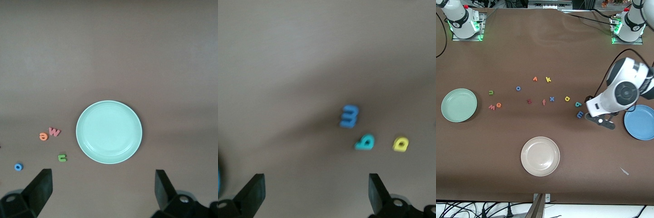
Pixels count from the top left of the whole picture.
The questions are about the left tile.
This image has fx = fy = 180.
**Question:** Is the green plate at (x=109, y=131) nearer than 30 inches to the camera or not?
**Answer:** yes

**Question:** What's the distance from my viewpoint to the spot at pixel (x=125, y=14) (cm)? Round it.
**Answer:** About 49 centimetres from the camera.

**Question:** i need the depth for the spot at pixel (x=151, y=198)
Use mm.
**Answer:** Roughly 581 millimetres.

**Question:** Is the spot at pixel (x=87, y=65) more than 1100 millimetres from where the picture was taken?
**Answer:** no

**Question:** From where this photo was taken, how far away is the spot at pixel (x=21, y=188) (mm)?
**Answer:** The camera is 622 millimetres from the spot at pixel (x=21, y=188).

